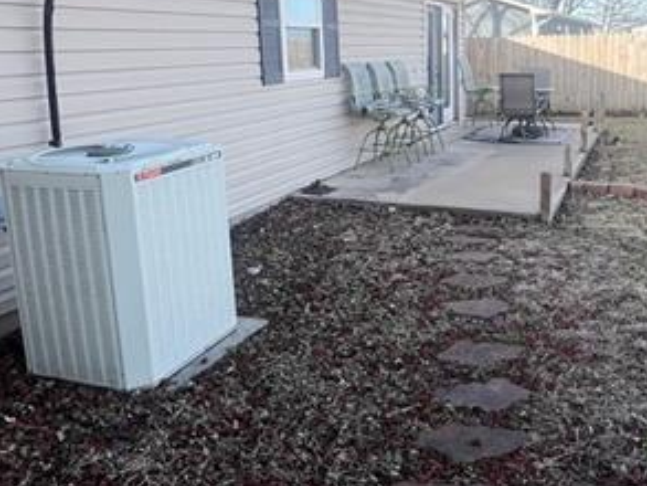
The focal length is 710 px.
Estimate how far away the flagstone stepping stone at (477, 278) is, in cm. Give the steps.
Endpoints: (444, 278), (504, 283)
True size ~ 34.6 cm
Size in the image = sqrt((504 - 444)**2 + (283 - 278)**2) = 60 px
Distance = focal length * true size / size in the image = 710 * 34.6 / 60 = 409.4 cm
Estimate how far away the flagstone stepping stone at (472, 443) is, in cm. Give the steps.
Endpoints: (419, 443), (524, 443)
True size ~ 36.1 cm
Size in the image = 524 - 419 = 105 px
Distance = focal length * true size / size in the image = 710 * 36.1 / 105 = 244.1 cm
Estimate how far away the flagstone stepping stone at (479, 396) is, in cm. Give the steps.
Endpoints: (440, 400), (528, 393)
True size ~ 34.6 cm
Size in the image = sqrt((528 - 440)**2 + (400 - 393)**2) = 88 px
Distance = focal length * true size / size in the image = 710 * 34.6 / 88 = 279.2 cm
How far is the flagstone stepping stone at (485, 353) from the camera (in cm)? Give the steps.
Endpoints: (441, 353), (518, 358)
True size ~ 34.1 cm
Size in the image = sqrt((518 - 441)**2 + (358 - 353)**2) = 77 px
Distance = focal length * true size / size in the image = 710 * 34.1 / 77 = 314.4 cm
